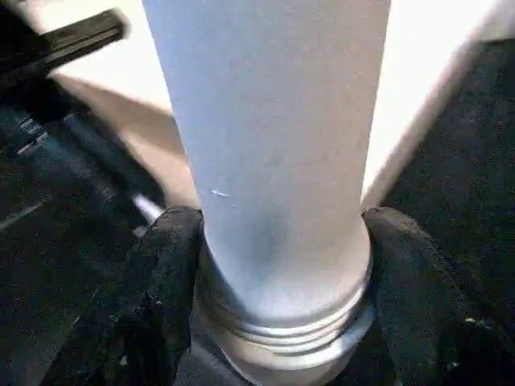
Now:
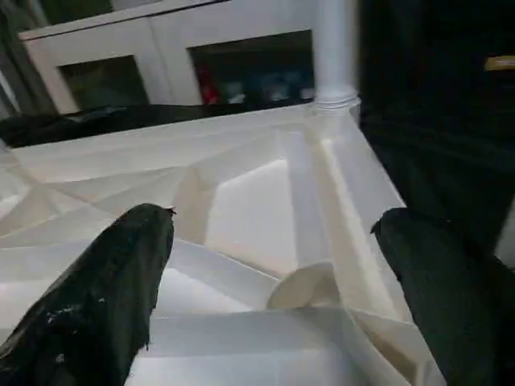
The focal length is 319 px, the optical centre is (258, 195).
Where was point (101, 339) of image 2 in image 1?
on the gripper
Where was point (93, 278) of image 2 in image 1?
on the gripper
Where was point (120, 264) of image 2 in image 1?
on the gripper
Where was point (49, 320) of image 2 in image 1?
on the gripper
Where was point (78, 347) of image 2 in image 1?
on the gripper
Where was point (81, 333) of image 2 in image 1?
on the gripper
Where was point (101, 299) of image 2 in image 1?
on the gripper
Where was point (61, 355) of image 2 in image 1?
on the gripper
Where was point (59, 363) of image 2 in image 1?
on the gripper
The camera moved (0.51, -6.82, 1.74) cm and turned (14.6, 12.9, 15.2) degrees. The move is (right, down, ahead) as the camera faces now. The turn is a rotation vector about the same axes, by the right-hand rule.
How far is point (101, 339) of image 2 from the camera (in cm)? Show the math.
Same point in image 1: it moves with the camera, so can't triangulate
Depth: about 6.6 cm
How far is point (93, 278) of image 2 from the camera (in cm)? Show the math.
Same point in image 1: it moves with the camera, so can't triangulate
Depth: about 6.9 cm
